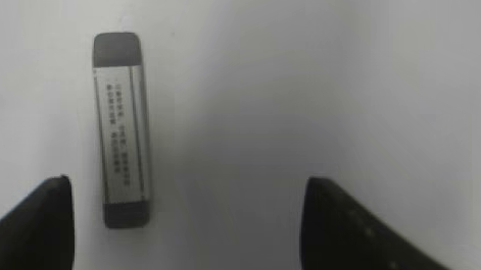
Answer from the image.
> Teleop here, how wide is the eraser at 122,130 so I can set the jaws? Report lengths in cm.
Approx. 1.7 centimetres
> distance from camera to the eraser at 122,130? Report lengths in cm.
Approx. 16.6 centimetres
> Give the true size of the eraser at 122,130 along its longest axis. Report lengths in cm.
Approx. 6.8 centimetres
